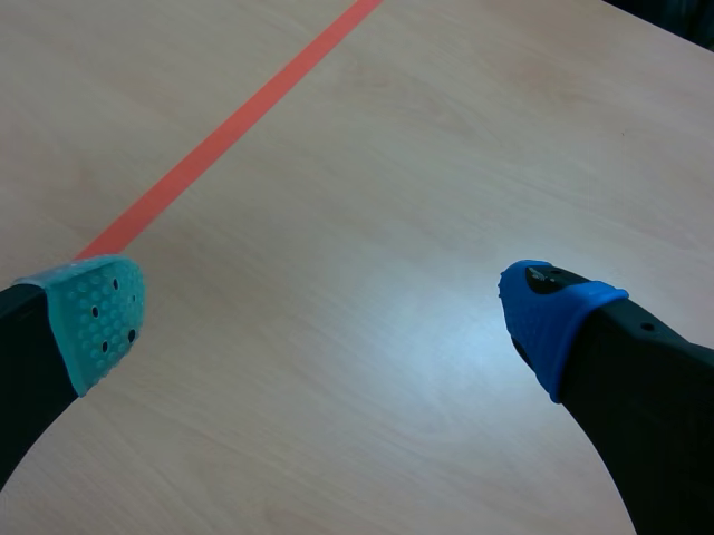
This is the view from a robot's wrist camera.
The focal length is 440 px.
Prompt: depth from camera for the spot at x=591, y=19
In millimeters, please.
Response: 487

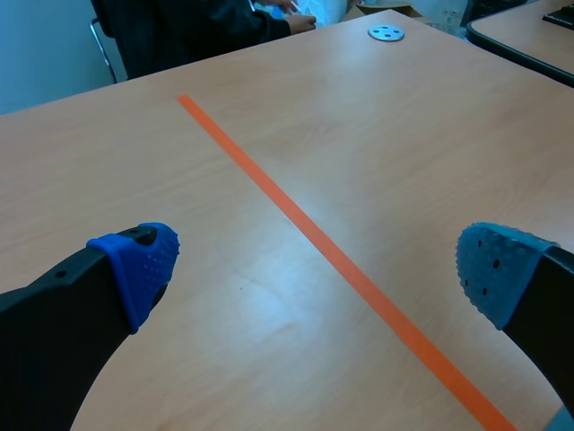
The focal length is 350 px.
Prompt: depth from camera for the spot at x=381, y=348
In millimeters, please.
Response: 302

